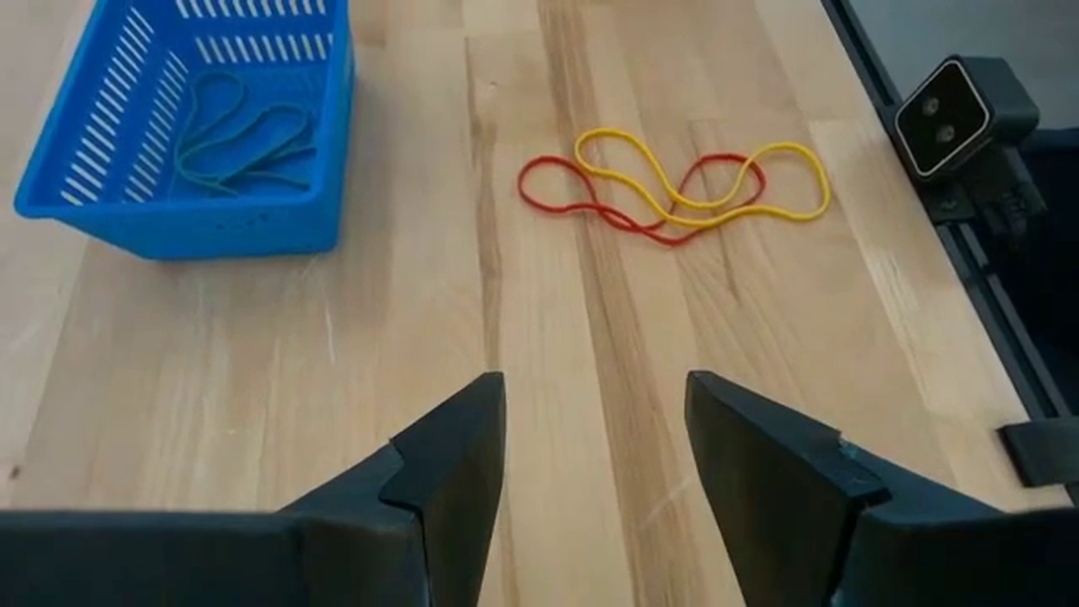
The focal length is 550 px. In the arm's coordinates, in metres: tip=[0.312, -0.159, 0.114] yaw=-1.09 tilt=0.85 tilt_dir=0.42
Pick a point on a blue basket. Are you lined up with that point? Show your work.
Blue basket: pixel (194, 128)
Going straight down, the gripper lands at: (550, 503)
Gap right in the picture ≈ -0.190 m
Gap up in the picture ≈ 0.186 m
Picture right, in the arm's axes = (cos(yaw), sin(yaw)) = (cos(-1.09), sin(-1.09)) = (0.462, -0.887)
Picture up, in the arm's axes = (-sin(yaw), cos(yaw)) = (0.887, 0.462)
Move = gap right × picture right + gap up × picture up = -0.190 × (0.462, -0.887) + 0.186 × (0.887, 0.462) = (0.077, 0.254) m
New position = tip + move = (0.312, -0.159) + (0.077, 0.254) = (0.389, 0.095) m
Distance to move = √(0.077² + 0.254²) = 0.265 m
Lined up (within 0.02 m)? 0.265 ≥ 0.02, so no
